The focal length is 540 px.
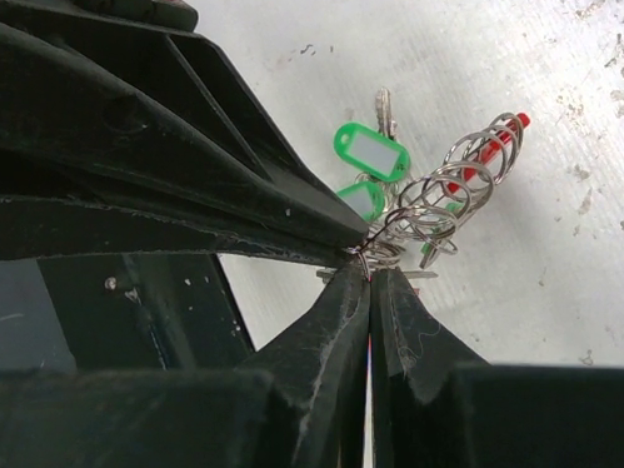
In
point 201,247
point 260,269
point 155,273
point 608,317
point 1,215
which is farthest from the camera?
point 155,273

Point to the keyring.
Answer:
[447, 190]

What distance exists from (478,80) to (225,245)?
19.4cm

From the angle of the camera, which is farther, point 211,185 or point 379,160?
point 379,160

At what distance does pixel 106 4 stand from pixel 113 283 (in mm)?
279

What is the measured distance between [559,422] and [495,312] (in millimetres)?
268

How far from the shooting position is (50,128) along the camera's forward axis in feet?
0.35

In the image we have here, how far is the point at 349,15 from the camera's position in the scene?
308mm

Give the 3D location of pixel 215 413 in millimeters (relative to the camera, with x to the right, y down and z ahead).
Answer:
(-6, 11, 34)

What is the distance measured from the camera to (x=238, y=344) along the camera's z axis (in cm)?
35.2

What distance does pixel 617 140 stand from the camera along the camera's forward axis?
0.25 m

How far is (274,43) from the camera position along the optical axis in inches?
12.97

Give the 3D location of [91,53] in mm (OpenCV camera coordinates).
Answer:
(-50, -42, 130)

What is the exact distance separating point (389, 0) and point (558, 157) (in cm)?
12.8

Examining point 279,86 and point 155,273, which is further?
point 155,273

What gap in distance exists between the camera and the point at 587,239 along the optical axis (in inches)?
10.31

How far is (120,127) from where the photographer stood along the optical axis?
0.382 feet

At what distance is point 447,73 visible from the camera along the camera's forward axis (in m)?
0.29
